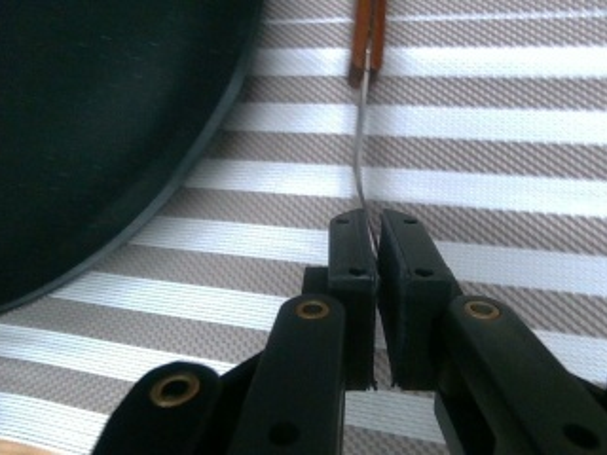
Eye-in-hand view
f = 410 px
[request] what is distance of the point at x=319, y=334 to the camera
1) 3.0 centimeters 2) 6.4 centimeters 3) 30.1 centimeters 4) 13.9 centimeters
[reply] 2
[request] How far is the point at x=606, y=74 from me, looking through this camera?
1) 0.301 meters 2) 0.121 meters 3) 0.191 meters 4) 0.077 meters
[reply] 2
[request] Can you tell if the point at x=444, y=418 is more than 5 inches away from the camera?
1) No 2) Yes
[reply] 1
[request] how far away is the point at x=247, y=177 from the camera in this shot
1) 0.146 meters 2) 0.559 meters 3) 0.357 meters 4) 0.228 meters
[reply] 1
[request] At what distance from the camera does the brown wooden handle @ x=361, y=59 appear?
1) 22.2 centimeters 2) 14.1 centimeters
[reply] 2
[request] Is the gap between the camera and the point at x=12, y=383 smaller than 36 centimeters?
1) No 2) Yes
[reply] 2
